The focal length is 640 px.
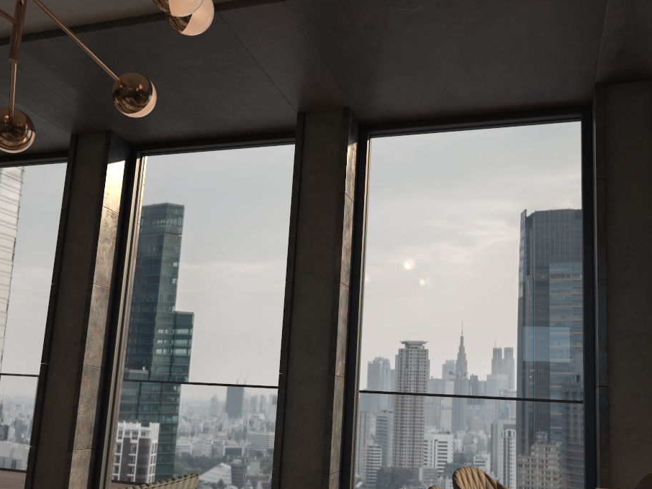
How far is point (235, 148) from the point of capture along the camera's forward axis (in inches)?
195

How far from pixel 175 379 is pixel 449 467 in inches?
81.4

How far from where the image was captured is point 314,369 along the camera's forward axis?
401 cm

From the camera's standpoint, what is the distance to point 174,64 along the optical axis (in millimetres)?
3987

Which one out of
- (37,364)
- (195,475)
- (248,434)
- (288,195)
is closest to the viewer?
(195,475)

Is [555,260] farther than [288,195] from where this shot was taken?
No

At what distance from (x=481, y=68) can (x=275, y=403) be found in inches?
99.1

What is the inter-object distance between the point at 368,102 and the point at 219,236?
148 centimetres

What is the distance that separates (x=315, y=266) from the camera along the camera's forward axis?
13.8 feet

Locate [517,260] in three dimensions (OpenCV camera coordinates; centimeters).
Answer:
(122, 10, 406)

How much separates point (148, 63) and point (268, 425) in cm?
246

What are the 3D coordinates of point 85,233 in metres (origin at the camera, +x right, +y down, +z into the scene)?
(-1.83, -0.08, 4.87)

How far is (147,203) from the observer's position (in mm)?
5087

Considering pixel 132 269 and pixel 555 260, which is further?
pixel 132 269

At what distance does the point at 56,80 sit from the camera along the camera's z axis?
4.28 metres

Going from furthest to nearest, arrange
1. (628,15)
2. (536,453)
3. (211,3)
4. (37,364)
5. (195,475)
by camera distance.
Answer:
(37,364)
(536,453)
(628,15)
(211,3)
(195,475)

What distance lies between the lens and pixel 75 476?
4.40 metres

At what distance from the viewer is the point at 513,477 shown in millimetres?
3718

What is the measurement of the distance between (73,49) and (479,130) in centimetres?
260

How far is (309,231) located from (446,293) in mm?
996

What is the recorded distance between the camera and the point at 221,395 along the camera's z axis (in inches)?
176

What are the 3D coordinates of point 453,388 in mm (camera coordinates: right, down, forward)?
(812, 916, 3968)
